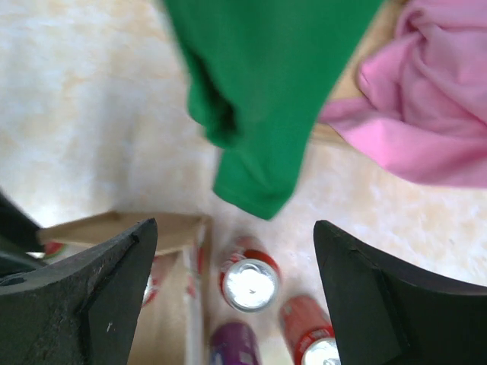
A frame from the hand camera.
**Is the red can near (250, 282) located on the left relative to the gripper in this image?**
No.

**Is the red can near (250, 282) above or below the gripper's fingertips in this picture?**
Below.

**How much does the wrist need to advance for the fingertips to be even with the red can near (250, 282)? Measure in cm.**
3.4

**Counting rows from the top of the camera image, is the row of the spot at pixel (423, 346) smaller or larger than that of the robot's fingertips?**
Larger.

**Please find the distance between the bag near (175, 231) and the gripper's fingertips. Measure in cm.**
19.5

